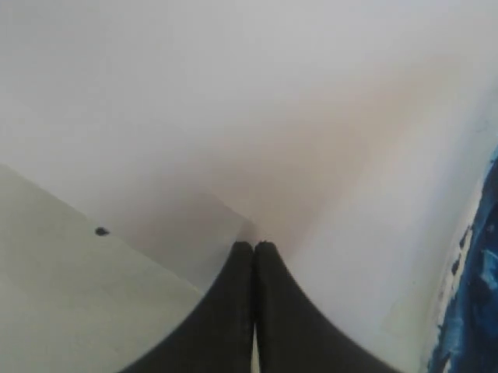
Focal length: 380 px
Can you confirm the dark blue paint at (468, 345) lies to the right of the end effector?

yes

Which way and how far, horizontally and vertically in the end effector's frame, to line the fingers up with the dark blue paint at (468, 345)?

8.6 cm right, then 4.7 cm down

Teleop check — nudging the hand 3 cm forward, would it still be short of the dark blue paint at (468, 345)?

no

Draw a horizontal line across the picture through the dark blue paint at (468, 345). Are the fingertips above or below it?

above

